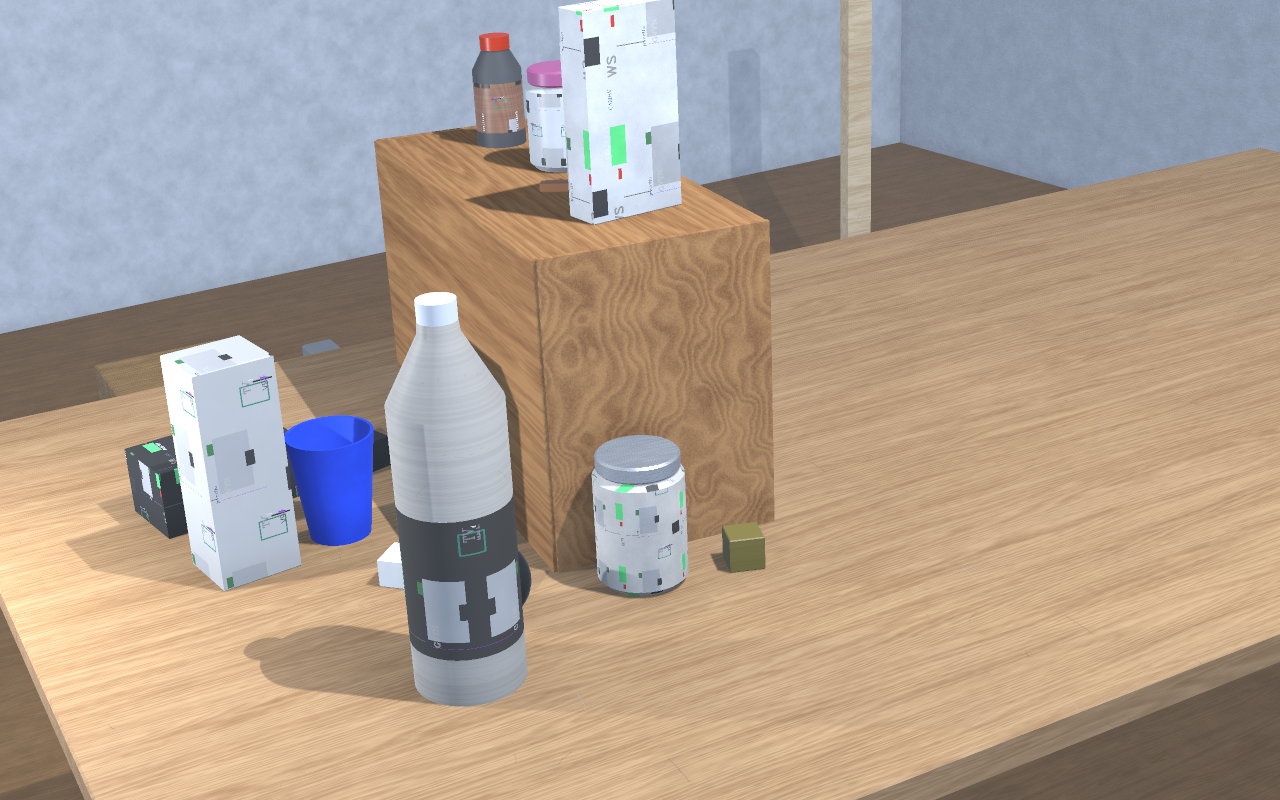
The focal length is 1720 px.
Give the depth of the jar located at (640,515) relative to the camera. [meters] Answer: 1.42 m
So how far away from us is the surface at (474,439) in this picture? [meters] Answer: 1.23 m
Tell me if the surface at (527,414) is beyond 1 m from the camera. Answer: yes
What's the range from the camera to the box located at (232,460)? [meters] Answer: 1.46 m
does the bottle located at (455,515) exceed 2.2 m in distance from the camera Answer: no
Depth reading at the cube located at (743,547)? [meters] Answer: 1.47 m
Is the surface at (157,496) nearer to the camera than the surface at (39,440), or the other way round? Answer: the surface at (157,496)
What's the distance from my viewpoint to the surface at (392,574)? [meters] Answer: 1.48 m
